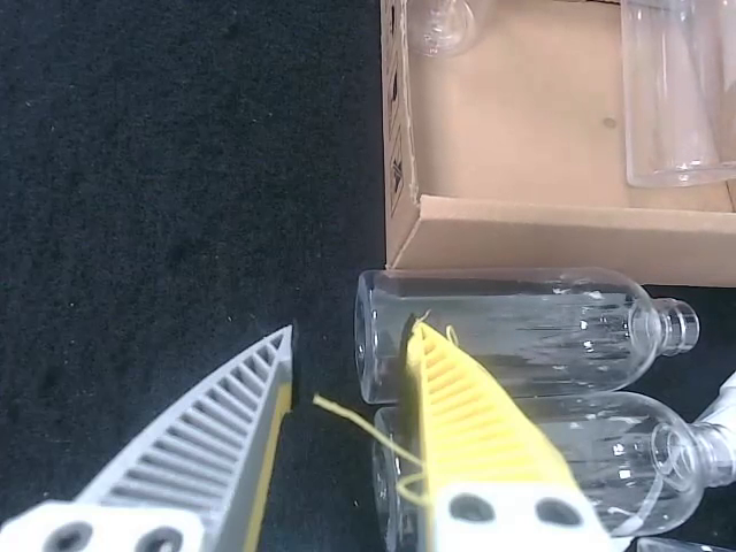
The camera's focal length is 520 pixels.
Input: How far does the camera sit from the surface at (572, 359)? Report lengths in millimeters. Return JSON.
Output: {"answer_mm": 158}
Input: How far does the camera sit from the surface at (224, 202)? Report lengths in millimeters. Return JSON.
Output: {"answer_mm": 216}
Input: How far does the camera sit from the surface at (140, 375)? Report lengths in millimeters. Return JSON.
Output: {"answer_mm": 185}
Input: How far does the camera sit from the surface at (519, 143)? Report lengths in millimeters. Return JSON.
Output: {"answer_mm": 240}
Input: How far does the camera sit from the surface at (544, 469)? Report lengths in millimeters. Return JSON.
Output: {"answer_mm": 89}
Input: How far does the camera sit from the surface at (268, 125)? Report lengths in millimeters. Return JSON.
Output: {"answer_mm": 234}
